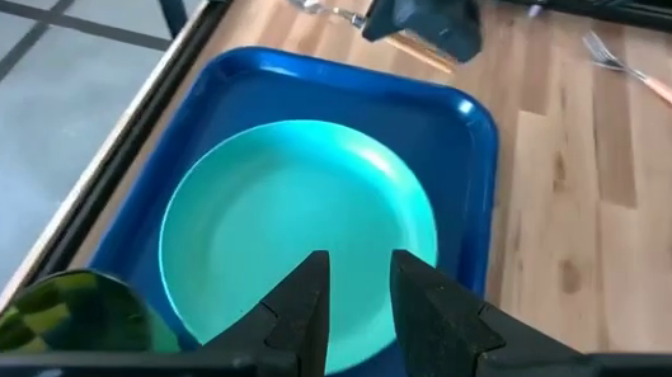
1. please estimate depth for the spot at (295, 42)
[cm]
56.0 centimetres.
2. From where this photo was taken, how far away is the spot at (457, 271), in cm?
40.4 centimetres.
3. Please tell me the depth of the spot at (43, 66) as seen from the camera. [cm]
169.4 centimetres.
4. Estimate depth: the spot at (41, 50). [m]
1.744 metres.
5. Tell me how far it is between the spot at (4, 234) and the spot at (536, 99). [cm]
159.1 centimetres.
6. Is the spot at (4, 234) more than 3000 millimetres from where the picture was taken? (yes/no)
No.
